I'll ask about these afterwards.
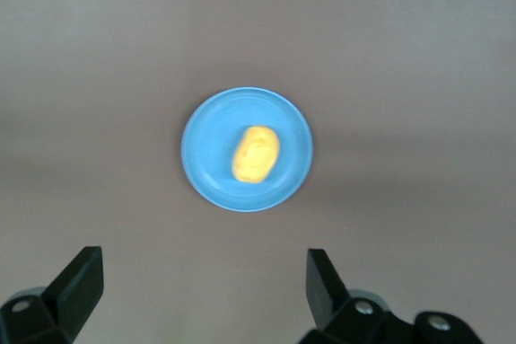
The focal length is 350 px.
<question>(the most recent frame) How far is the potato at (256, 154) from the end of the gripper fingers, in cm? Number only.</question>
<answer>34.6</answer>
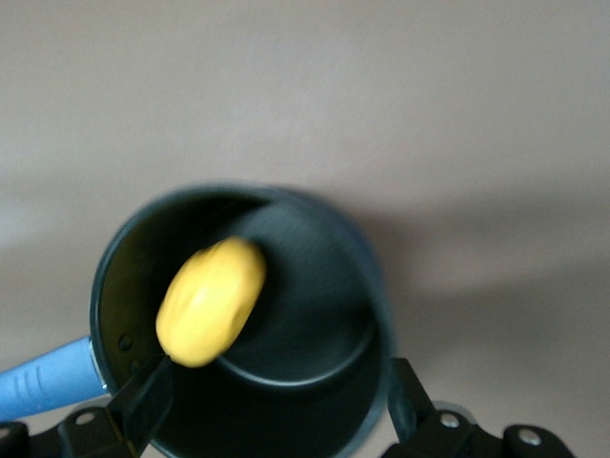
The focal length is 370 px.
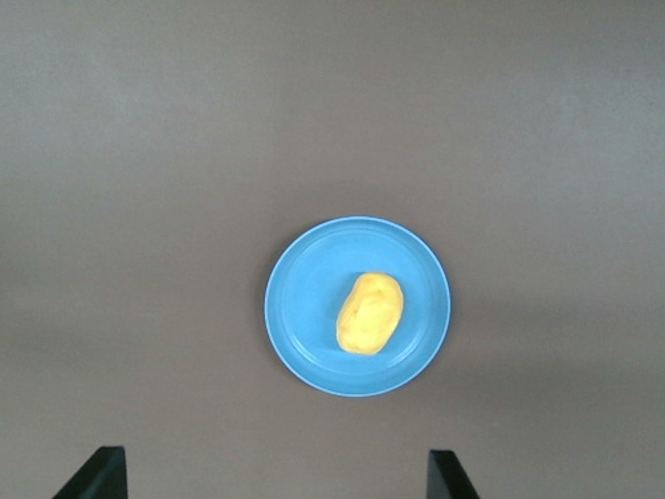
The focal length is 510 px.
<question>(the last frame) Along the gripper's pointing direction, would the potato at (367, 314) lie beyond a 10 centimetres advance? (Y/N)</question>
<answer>Y</answer>
